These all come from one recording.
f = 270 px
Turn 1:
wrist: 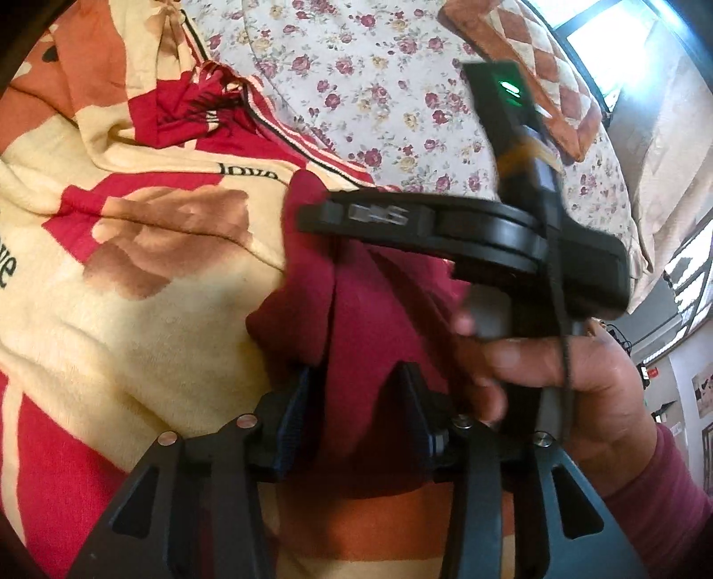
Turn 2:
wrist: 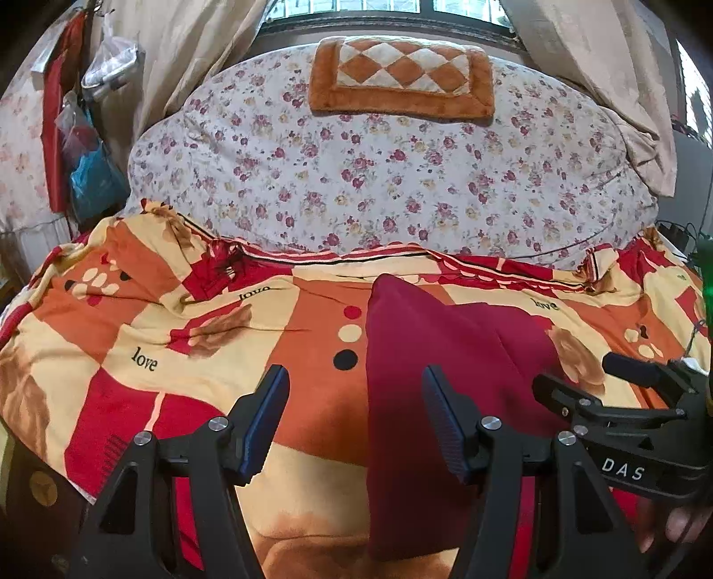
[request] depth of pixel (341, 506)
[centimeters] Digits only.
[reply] 17.6
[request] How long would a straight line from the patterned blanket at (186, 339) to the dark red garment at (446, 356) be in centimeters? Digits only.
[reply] 34.2
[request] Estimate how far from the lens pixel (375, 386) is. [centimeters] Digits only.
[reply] 20.7
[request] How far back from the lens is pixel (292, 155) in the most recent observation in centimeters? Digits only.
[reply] 51.8
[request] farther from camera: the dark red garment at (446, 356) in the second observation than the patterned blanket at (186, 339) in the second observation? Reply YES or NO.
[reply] NO.
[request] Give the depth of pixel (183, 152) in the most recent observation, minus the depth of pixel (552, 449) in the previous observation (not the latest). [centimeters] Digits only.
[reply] 46.3
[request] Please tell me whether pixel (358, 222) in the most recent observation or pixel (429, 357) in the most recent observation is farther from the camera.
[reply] pixel (358, 222) in the most recent observation
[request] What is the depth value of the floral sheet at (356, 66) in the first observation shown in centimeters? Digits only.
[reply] 27.0
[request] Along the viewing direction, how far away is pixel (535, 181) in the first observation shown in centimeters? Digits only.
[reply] 7.5
